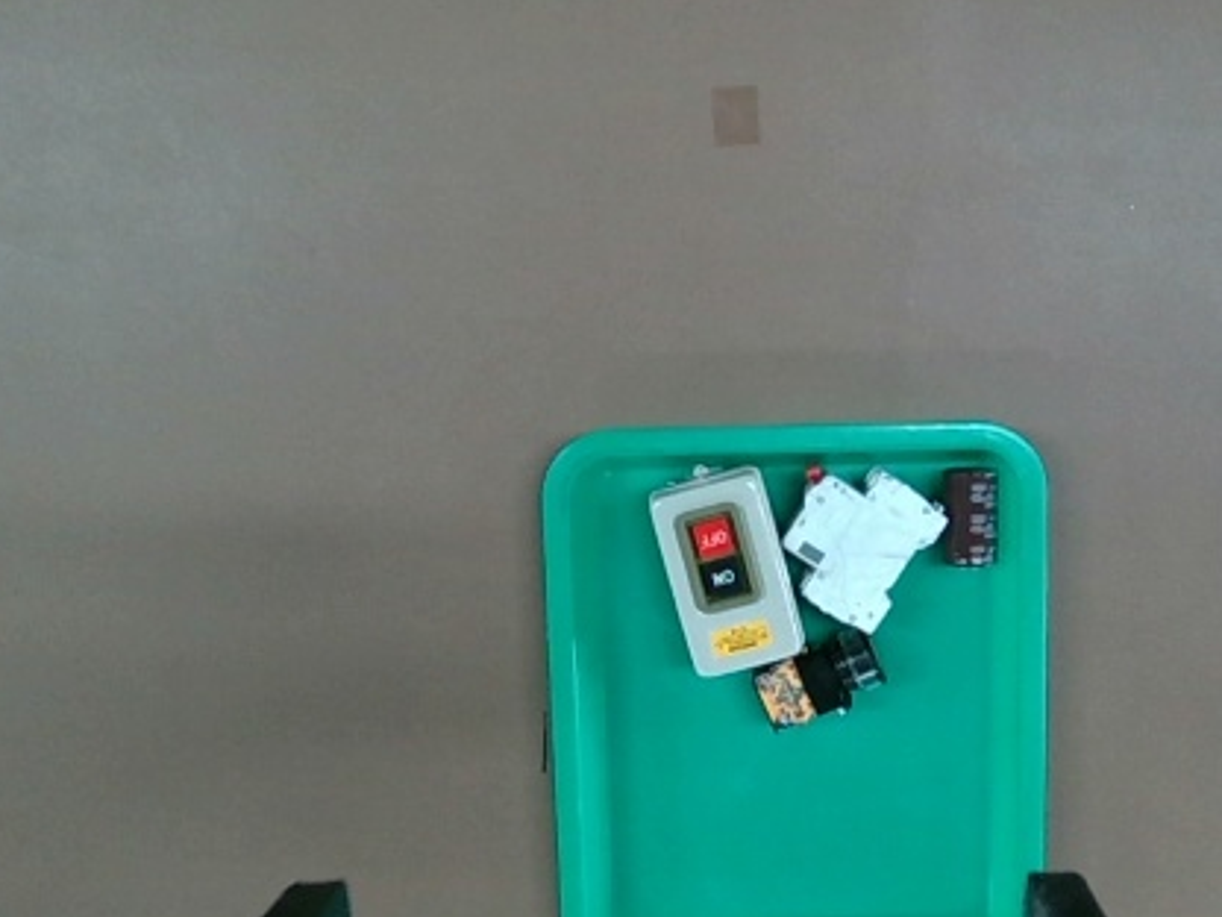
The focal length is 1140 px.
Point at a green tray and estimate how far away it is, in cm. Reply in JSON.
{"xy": [826, 868], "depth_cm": 64.2}
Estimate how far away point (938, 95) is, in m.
0.597
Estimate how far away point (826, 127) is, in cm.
59.8
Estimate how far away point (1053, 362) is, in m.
0.615
